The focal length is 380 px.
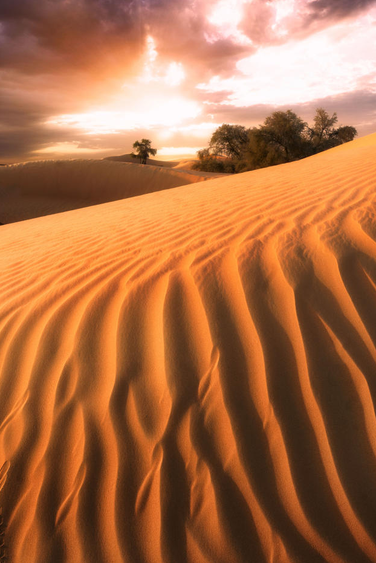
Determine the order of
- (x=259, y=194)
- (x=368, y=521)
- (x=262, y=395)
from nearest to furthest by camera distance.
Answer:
(x=368, y=521)
(x=262, y=395)
(x=259, y=194)

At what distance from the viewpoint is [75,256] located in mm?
3266

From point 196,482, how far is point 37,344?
1248 mm

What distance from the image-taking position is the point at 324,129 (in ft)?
97.9

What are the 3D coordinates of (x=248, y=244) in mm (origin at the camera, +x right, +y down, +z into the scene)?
(450, -281, 2820)

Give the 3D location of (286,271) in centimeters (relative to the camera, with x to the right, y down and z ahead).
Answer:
(64, -7, 248)

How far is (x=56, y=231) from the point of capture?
4.66 m

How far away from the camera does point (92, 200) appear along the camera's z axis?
18519 mm

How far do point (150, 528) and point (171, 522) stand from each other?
8 cm

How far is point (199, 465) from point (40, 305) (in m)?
1.53

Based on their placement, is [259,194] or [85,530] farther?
[259,194]

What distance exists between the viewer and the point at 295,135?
27769mm

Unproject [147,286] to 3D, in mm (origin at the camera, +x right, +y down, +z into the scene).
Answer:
(-271, 30, 2556)

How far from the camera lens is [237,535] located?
1476 millimetres

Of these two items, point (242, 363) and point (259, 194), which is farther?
point (259, 194)

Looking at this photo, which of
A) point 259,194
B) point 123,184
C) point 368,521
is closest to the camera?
point 368,521

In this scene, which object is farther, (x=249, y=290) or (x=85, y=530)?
(x=249, y=290)

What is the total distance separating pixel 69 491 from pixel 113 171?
19663 mm

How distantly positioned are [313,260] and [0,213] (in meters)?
15.6

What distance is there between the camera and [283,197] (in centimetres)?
383

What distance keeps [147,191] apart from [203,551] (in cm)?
1938

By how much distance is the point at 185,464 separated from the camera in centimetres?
168

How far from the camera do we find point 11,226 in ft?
21.9
